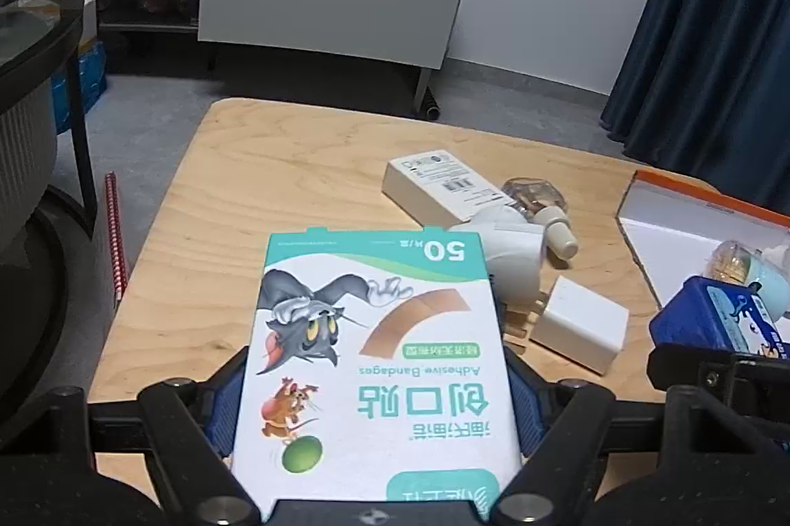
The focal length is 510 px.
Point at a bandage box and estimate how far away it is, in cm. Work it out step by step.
Pixel: (377, 363)
Edge pixels: (243, 373), (506, 372)
Apparent size = sqrt((506 - 243)**2 + (373 - 372)**2) = 263 px
Actual size ~ 6.6 cm
Distance from the camera = focal length * actual size / apparent size = 510 * 6.6 / 263 = 12.8 cm
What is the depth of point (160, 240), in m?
0.30
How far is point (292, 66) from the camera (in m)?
1.50
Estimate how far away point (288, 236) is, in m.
0.16
